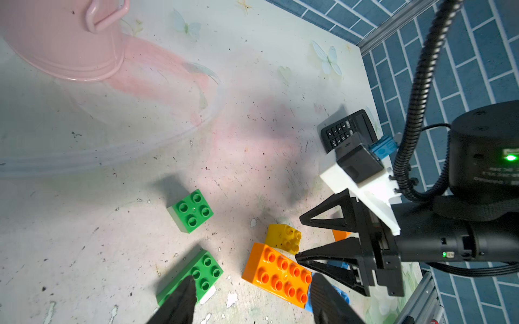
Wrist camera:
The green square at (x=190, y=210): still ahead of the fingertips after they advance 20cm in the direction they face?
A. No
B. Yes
A

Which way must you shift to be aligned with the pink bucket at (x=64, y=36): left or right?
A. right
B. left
B

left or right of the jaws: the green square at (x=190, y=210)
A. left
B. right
A

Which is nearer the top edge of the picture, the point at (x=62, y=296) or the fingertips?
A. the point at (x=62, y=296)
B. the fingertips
B

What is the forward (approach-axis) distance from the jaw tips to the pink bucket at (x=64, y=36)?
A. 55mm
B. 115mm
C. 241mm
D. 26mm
B

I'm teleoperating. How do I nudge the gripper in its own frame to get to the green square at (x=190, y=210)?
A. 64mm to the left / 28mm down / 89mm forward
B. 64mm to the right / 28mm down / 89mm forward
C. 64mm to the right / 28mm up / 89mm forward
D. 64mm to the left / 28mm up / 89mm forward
A

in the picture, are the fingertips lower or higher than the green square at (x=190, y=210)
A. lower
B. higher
A

